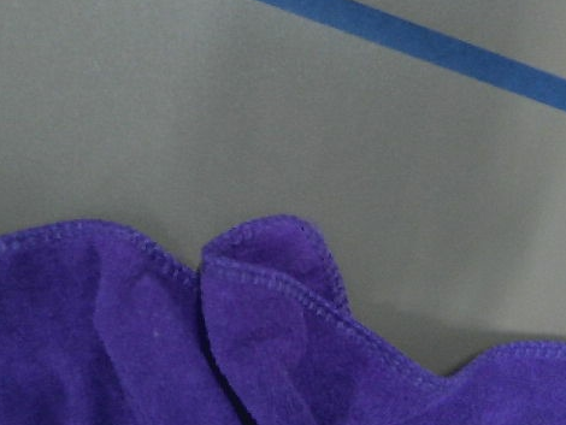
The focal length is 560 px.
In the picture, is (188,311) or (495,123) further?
(495,123)

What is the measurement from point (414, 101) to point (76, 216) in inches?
4.50

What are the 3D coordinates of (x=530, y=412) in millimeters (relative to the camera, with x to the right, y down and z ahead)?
(85, 69, 196)

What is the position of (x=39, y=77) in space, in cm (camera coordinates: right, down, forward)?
(-7.3, -4.1, 16.4)

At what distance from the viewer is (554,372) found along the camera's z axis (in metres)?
0.196

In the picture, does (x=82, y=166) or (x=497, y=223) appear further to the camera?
(x=497, y=223)

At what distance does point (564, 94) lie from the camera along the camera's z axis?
7.50 inches

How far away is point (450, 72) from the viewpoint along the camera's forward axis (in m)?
0.184

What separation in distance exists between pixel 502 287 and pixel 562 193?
0.127 feet

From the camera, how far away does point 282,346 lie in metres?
0.167

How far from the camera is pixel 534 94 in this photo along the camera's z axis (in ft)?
0.620

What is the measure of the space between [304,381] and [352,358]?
0.65 inches

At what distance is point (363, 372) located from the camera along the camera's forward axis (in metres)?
0.176

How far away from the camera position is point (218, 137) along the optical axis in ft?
0.573

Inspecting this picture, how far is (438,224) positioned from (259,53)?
82 mm

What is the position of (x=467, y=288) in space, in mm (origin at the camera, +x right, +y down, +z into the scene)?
(64, 26, 194)

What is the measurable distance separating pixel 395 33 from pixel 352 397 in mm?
117

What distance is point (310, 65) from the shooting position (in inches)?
6.94

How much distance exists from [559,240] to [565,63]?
6.1cm

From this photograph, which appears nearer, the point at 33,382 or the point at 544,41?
the point at 33,382

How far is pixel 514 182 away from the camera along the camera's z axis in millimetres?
192
